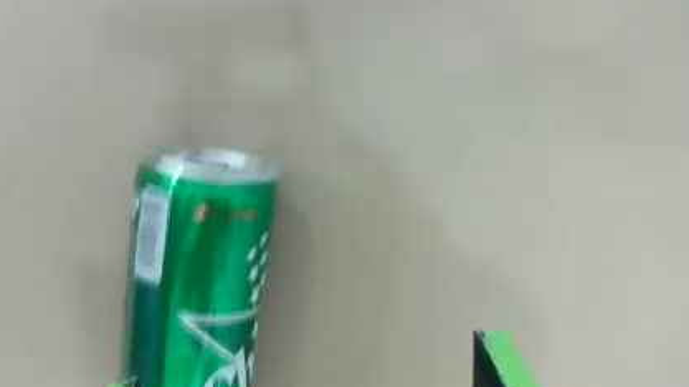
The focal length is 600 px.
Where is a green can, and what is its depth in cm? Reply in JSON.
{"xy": [202, 200], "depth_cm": 19.0}
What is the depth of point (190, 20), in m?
0.231
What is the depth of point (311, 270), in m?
0.247
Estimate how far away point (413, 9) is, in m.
0.232
